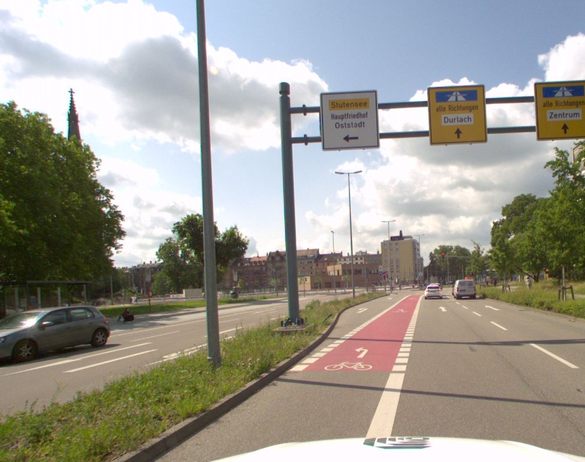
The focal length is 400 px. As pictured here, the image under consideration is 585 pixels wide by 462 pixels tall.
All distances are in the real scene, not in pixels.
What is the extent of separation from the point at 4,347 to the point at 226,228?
4374 cm

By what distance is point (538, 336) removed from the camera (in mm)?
9540

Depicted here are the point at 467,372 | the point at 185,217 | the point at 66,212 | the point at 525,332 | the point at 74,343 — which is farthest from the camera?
the point at 185,217

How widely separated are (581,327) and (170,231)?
48176mm

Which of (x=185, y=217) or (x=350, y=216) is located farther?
(x=185, y=217)

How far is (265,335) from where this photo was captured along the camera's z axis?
11226 mm

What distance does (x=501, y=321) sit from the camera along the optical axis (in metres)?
13.8

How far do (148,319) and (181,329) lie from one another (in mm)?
10555

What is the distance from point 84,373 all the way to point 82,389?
2013 mm

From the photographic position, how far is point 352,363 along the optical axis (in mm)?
7523

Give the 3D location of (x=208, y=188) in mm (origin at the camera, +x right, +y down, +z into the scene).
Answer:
(-1374, -695, 7927)

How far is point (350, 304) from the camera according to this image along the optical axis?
99.9ft

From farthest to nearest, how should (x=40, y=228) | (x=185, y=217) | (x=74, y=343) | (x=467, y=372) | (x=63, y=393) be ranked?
(x=185, y=217), (x=40, y=228), (x=74, y=343), (x=63, y=393), (x=467, y=372)

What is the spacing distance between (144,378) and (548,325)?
38.5 feet

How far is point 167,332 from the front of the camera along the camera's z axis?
19439mm

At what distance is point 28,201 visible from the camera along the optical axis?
32495 mm

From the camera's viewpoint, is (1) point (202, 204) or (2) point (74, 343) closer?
(1) point (202, 204)

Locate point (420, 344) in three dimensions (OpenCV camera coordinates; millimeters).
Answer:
(3203, 2784, 9482)

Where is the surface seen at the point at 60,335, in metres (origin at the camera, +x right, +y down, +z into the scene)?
(-6.86, 3.31, 14.27)

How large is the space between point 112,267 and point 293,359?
179 ft

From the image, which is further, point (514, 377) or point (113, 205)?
point (113, 205)

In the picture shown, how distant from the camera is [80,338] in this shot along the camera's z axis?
14.9 m

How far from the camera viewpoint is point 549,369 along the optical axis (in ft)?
18.9
